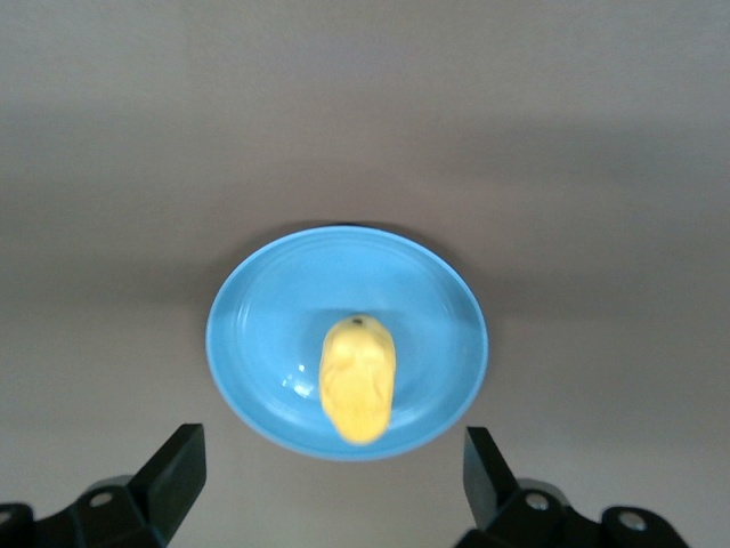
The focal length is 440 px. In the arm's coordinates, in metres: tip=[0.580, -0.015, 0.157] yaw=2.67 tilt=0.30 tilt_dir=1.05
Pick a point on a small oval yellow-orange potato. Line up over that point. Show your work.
Small oval yellow-orange potato: pixel (358, 348)
Spot straight below the gripper: (353, 271)
Gap right in the picture ≈ 0.003 m
Gap up in the picture ≈ -0.038 m
Picture right, in the arm's axes = (cos(yaw), sin(yaw)) = (cos(2.67), sin(2.67)) = (-0.891, 0.454)
Picture up, in the arm's axes = (-sin(yaw), cos(yaw)) = (-0.454, -0.891)
Move = gap right × picture right + gap up × picture up = 0.003 × (-0.891, 0.454) + (-0.038) × (-0.454, -0.891) = (0.015, 0.035) m
Target = tip + move = (0.580, -0.015) + (0.015, 0.035) = (0.595, 0.020) m
Length of the move = √(0.015² + 0.035²) = 0.038 m
Lined up to begin with (within 0.02 m)? 0.038 ≥ 0.02, so no
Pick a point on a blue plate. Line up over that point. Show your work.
Blue plate: pixel (315, 276)
Spot straight below the gripper: (353, 271)
Gap right in the picture ≈ -0.027 m
Gap up in the picture ≈ -0.005 m
Picture right, in the arm's axes = (cos(yaw), sin(yaw)) = (cos(2.67), sin(2.67)) = (-0.891, 0.454)
Picture up, in the arm's axes = (-sin(yaw), cos(yaw)) = (-0.454, -0.891)
Move = gap right × picture right + gap up × picture up = -0.027 × (-0.891, 0.454) + (-0.005) × (-0.454, -0.891) = (0.026, -0.008) m
Target = tip + move = (0.580, -0.015) + (0.026, -0.008) = (0.606, -0.023) m
Length of the move = √(0.026² + (-0.008)²) = 0.027 m
Lined up to begin with (within 0.02 m)? 0.027 ≥ 0.02, so no
